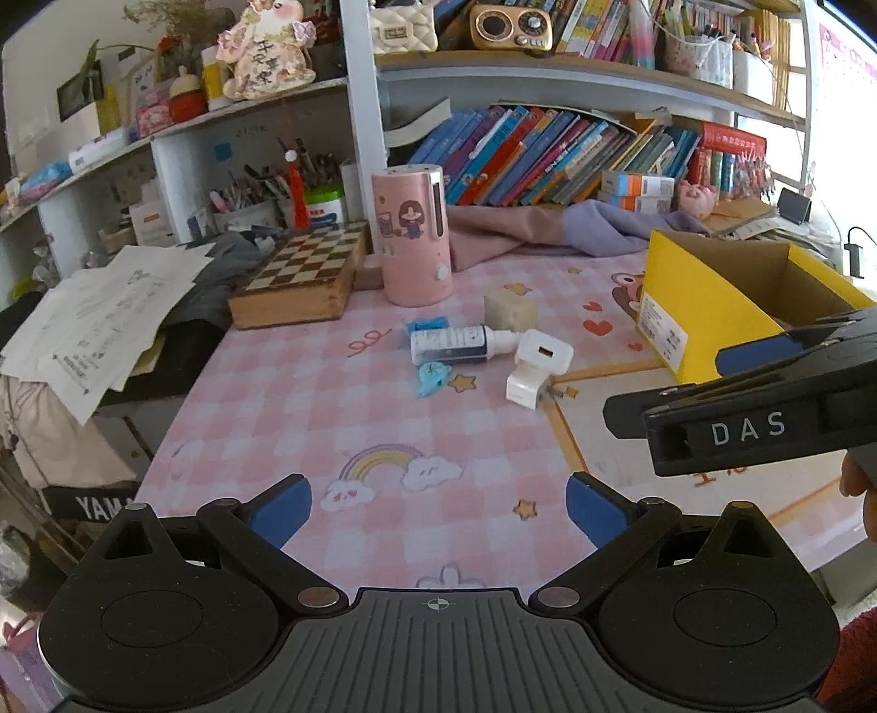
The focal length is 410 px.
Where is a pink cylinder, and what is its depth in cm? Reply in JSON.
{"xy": [409, 194], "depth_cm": 41.2}
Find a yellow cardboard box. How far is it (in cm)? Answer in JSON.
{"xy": [711, 295], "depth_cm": 28.1}
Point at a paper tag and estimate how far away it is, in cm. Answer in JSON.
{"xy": [668, 338], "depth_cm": 35.8}
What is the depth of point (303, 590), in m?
0.061
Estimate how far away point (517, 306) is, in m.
0.396
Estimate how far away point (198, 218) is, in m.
0.701
